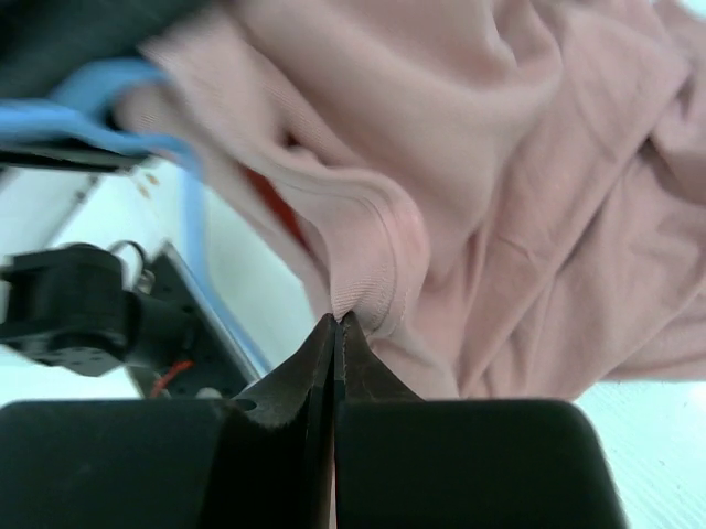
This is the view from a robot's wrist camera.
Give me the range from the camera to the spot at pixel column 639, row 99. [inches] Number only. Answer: 9.7
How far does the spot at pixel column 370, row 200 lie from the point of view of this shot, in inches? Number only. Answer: 5.4
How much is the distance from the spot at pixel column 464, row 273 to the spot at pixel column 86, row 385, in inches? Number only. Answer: 17.5
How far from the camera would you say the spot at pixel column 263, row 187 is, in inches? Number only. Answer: 5.2
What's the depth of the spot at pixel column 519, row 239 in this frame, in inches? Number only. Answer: 10.2
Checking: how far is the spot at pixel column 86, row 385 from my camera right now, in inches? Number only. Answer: 19.0
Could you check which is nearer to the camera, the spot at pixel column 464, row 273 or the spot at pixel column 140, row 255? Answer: spot at pixel column 464, row 273
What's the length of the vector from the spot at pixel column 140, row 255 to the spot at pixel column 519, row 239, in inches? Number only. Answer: 16.2
